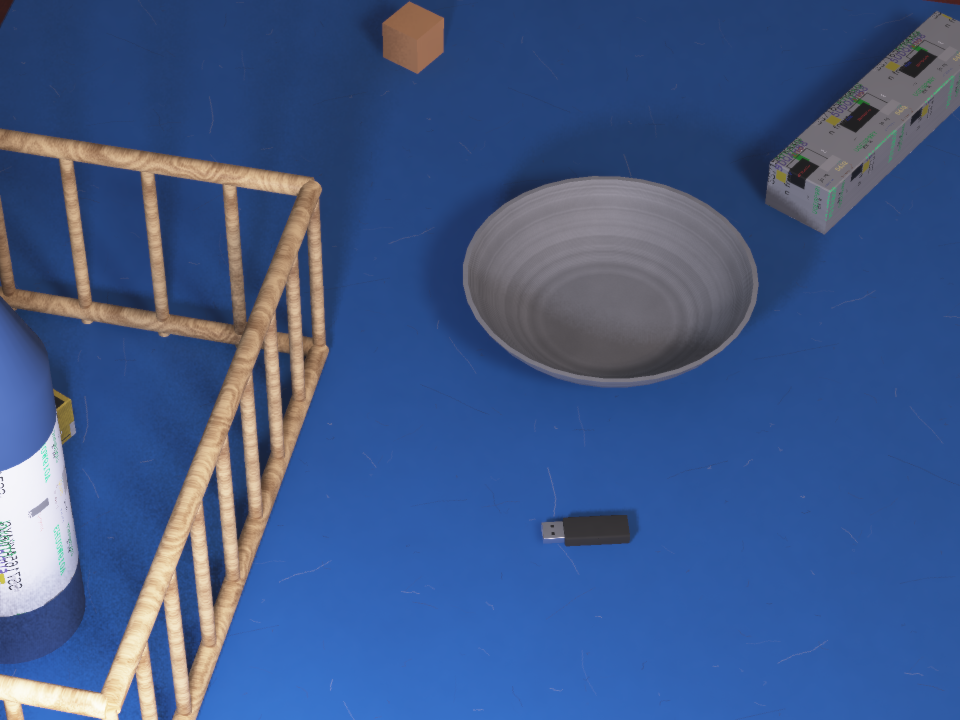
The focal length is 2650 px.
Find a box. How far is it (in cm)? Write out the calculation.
Pixel: (869, 128)
Edge pixels: (844, 94), (904, 157)
Span in pixels = √((904 − 844)² + (157 − 94)²) = 87 px
Actual span ≈ 5.5 cm
Depth = focal length × actual span / span in pixels = 2650 × 5.5 / 87 = 167.5 cm
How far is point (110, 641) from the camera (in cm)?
141.4
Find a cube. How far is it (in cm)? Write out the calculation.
Pixel: (413, 37)
Edge pixels: (383, 22), (442, 51)
Span in pixels = √((442 − 383)² + (51 − 22)²) = 66 px
Actual span ≈ 4.5 cm
Depth = focal length × actual span / span in pixels = 2650 × 4.5 / 66 = 180.7 cm
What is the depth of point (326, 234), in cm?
163.5
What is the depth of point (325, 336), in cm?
154.9
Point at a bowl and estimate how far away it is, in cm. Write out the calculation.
Pixel: (610, 280)
Edge pixels: (463, 282), (757, 282)
Span in pixels = 757 − 463 = 294 px
Actual span ≈ 17.2 cm
Depth = focal length × actual span / span in pixels = 2650 × 17.2 / 294 = 155.0 cm
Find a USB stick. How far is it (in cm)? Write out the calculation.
Pixel: (587, 530)
Edge pixels: (542, 533), (628, 528)
Span in pixels = √((628 − 542)² + (533 − 528)²) = 86 px
Actual span ≈ 4.7 cm
Depth = focal length × actual span / span in pixels = 2650 × 4.7 / 86 = 144.8 cm
